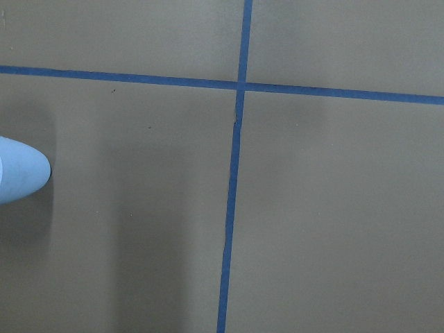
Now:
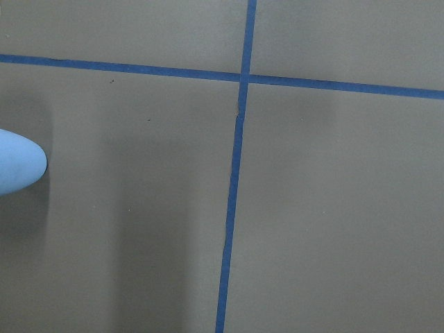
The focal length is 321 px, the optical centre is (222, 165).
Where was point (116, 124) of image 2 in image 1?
[118, 132]
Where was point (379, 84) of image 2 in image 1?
[369, 91]
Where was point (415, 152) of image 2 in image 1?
[405, 155]
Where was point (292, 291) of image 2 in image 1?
[290, 290]
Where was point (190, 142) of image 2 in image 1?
[189, 148]
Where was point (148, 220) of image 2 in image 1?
[149, 225]
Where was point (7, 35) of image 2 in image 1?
[11, 47]
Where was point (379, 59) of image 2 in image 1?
[369, 66]
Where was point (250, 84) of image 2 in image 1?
[246, 92]
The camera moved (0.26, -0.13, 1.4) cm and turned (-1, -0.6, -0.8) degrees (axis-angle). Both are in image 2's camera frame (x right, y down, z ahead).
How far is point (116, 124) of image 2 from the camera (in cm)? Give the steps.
Match in image 1: (118, 132)
Lens distortion: small
With the camera's turn undone = (118, 132) rotated by (1, 0.6, 0.8) degrees = (122, 125)
Parallax in x = 122 - 116 = 6 px, too small to triangulate
Depth ~ 39.0 cm
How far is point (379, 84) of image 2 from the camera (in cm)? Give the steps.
Match in image 1: (369, 91)
Lens distortion: small
With the camera's turn undone = (369, 91) rotated by (1, 0.6, 0.8) degrees = (375, 87)
Parallax in x = 375 - 379 = -4 px, too small to triangulate
Depth ~ 37.9 cm
